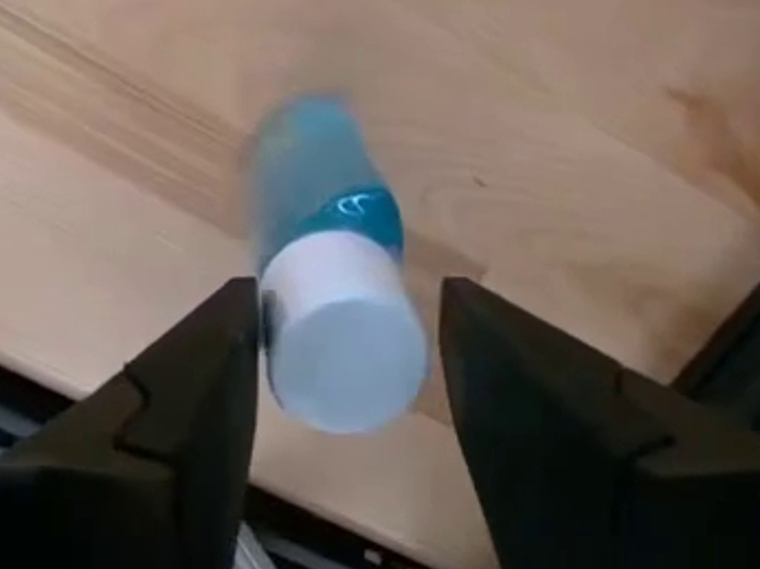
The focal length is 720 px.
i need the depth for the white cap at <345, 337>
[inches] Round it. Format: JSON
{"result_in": 4}

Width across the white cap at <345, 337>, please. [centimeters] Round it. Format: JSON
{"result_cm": 2}

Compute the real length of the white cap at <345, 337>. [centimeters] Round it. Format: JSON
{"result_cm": 3}

